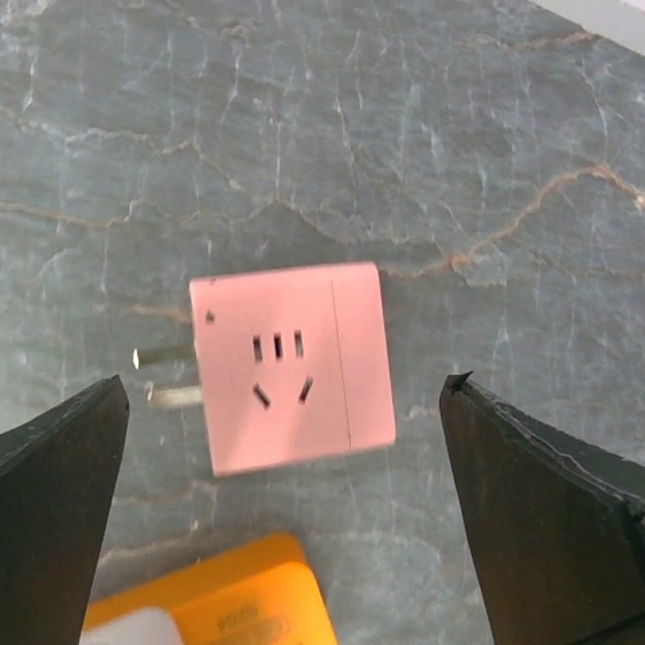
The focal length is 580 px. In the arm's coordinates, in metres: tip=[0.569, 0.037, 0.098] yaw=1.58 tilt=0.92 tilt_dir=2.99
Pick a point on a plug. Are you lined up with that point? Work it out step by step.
Plug: pixel (290, 395)
Spot straight below the gripper: (267, 381)
Offset right in the picture ≈ 0.007 m
Offset up in the picture ≈ -0.004 m
Picture right, in the arm's axes = (cos(yaw), sin(yaw)) = (cos(1.58), sin(1.58)) = (-0.009, 1.000)
Picture up, in the arm's axes = (-sin(yaw), cos(yaw)) = (-1.000, -0.009)
Move = offset right × picture right + offset up × picture up = 0.007 × (-0.009, 1.000) + (-0.004) × (-1.000, -0.009) = (0.004, 0.007) m
Target = tip + move = (0.569, 0.037) + (0.004, 0.007) = (0.573, 0.044) m
Length of the move = √(0.004² + 0.007²) = 0.008 m
Lined up (within 0.02 m)? 0.008 < 0.02, so yes
